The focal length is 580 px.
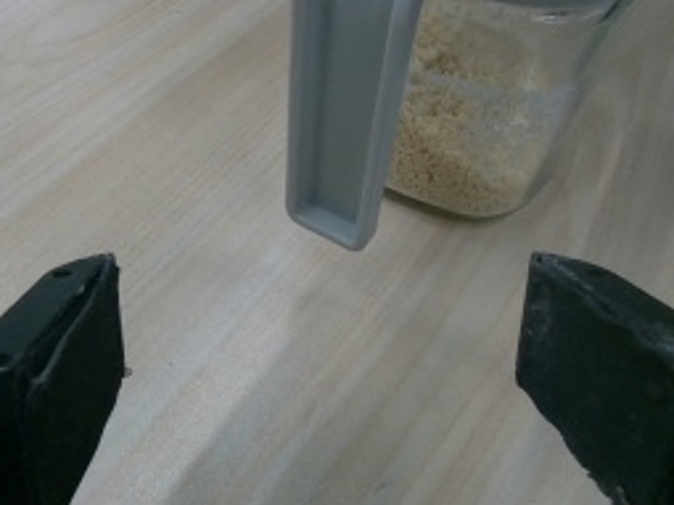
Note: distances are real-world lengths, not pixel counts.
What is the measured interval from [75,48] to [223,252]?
0.120 m

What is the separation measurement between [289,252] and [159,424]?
0.192 ft

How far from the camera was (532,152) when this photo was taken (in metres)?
0.152

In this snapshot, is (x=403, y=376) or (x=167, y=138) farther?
(x=167, y=138)

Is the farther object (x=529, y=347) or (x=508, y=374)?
(x=508, y=374)

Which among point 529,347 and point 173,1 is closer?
point 529,347

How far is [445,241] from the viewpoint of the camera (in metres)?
0.168

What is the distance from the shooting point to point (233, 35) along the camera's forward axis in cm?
22.4

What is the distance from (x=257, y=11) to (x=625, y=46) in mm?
143

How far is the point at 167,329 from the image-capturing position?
0.146m

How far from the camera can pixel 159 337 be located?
14.5 cm

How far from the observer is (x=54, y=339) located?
6.8 cm

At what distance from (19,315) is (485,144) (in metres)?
0.115

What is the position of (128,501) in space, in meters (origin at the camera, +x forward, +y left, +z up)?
(0.122, 0.046, -0.054)

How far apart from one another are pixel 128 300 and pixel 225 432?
4.6 centimetres

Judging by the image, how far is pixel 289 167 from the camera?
127 millimetres

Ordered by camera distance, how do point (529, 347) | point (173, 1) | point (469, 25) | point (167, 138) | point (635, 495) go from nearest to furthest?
point (635, 495)
point (529, 347)
point (469, 25)
point (167, 138)
point (173, 1)

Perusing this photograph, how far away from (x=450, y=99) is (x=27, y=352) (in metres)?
0.110

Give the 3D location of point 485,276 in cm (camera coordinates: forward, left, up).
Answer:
(16.2, -4.0, -0.6)

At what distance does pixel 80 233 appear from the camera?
163 millimetres

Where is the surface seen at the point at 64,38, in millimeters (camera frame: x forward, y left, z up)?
(220, 110, 87)

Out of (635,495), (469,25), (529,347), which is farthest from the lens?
(469,25)

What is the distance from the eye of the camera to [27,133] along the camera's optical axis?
0.187m
